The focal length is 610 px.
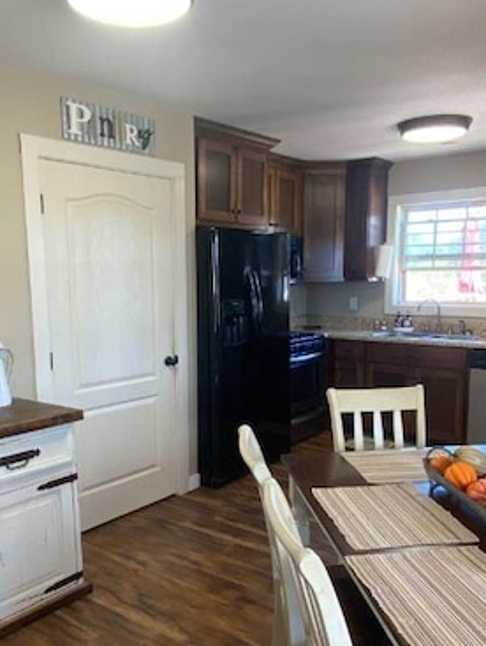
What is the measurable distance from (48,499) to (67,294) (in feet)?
3.57

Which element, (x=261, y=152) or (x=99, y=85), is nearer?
(x=99, y=85)

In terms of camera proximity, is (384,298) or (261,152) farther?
(384,298)

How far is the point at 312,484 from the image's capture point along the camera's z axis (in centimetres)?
191

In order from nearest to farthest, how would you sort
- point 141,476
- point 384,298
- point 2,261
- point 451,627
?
1. point 451,627
2. point 2,261
3. point 141,476
4. point 384,298

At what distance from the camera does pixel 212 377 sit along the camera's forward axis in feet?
12.6

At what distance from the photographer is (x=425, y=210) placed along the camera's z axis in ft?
17.2

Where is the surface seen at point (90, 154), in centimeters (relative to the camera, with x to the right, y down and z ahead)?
(-78, -84, 319)

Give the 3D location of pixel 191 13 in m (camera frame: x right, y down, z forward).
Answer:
(-0.19, -1.13, 2.35)

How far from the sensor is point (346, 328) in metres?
5.70

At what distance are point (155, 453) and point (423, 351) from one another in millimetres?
2230

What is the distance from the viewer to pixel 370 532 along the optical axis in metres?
1.56

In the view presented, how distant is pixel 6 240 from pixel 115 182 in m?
0.72

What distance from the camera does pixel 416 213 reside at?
5300mm

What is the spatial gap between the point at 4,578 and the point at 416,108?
3.23 m

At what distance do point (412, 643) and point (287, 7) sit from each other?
2108mm

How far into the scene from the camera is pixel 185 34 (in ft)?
8.31

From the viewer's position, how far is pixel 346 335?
16.8 feet

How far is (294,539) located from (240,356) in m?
2.83

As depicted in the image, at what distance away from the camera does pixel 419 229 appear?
5.28 meters

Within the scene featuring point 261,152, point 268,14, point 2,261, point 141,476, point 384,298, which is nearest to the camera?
point 268,14

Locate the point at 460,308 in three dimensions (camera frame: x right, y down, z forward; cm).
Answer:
(179, -9, 505)
